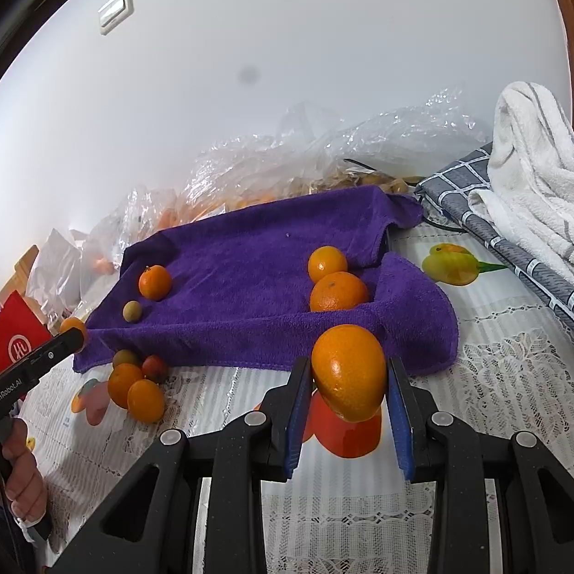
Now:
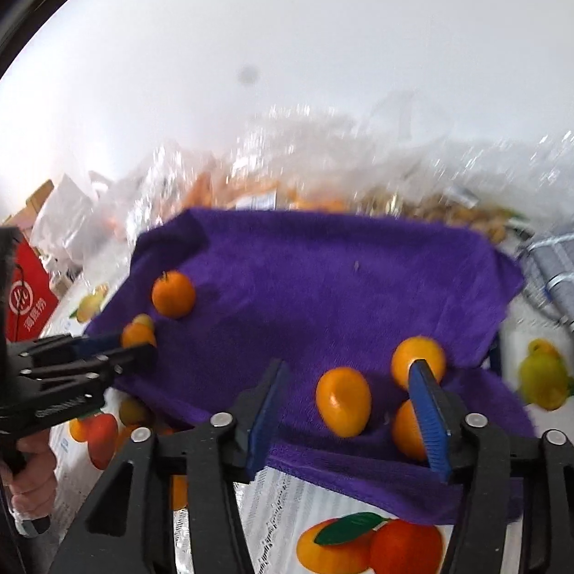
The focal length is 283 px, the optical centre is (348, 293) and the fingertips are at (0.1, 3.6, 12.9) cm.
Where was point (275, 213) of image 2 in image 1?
[225, 215]
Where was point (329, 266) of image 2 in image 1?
[268, 240]
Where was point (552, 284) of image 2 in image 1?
[440, 199]
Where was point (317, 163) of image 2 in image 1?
[251, 174]
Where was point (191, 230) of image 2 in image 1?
[165, 243]
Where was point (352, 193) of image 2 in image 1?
[280, 189]
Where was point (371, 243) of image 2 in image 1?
[297, 218]
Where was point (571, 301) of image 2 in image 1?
[457, 205]
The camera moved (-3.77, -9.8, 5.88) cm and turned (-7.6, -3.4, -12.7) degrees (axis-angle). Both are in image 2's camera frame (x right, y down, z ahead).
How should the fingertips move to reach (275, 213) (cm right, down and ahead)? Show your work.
In image 1: (225, 215)
Lens distortion: too large to triangulate
Depth by eye ≈ 27.1 cm
Right of the camera ≈ -7.3 cm
Down from the camera ≈ -8.0 cm
From the fingertips = (right, down, depth) - fingertips = (-7.3, -8.0, 27.1) - (0.1, 3.6, 12.9) = (-7.4, -11.6, 14.2) cm
Between the fingers? no
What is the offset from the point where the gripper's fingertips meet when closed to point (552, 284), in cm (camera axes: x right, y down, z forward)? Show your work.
In image 1: (440, 199)
Lens distortion: large, but it has little effect on this depth
Corrected for the turn = (440, 199) rotated by (7.6, 3.4, 12.7) degrees = (488, 179)
Shift in y = 179 - 284 = -105 px
Pixels from centre = 179 - 293 = -114 px
Depth = (focal length × move down - pixels from centre × move ahead) / shift = (283 × (-9.8) - (-114) × 5.88) / (-105) = (-2773.4 - (-670.32)) / (-105) = -2103.08 / (-105) = 20.0 cm
Right of the camera ≈ 17.7 cm
Down from the camera ≈ -0.8 cm
From the fingertips = (right, down, depth) - fingertips = (17.7, -0.8, 20.0) - (0.1, 3.6, 12.9) = (17.6, -4.4, 7.1) cm
Between the fingers? no
